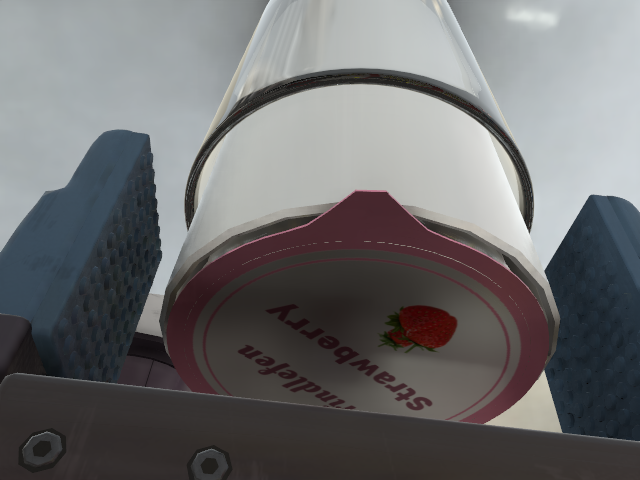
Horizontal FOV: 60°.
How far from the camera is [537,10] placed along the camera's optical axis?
0.181m

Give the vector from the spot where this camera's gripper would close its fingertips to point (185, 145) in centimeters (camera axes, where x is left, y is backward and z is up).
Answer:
(6.4, -9.3, 3.5)

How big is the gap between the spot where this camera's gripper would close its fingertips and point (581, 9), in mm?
116

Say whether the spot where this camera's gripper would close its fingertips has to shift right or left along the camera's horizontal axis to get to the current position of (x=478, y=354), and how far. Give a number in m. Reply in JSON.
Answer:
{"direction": "right", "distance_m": 0.019}

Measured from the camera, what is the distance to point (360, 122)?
9.7 cm

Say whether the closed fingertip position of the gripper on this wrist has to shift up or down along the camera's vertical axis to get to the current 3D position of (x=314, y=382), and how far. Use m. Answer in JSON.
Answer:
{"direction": "down", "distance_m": 0.031}

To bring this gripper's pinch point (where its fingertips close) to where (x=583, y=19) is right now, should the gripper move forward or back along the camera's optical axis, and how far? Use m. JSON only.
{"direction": "forward", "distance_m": 0.051}

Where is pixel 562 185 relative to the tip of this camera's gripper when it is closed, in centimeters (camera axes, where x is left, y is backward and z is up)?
(-9.1, -9.8, 2.0)

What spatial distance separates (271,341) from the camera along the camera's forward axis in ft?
0.323

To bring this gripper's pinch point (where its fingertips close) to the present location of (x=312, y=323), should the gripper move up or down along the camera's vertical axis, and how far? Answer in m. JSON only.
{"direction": "down", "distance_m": 0.017}

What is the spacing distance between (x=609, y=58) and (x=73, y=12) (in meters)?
0.185

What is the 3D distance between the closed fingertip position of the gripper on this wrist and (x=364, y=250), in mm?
50

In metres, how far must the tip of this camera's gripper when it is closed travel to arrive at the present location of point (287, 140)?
0.040

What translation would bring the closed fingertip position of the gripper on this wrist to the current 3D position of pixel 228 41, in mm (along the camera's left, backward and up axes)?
(41, -62, 67)

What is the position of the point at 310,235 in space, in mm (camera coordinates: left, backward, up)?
(1, -80, 1)

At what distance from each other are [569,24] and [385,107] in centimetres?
11.8

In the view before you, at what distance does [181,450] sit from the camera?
6.1 cm

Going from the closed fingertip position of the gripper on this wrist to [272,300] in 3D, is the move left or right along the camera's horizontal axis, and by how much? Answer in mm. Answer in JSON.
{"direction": "left", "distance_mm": 17}

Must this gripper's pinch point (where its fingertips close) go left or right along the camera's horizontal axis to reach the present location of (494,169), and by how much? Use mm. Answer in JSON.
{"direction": "right", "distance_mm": 24}

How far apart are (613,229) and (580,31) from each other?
0.104 m
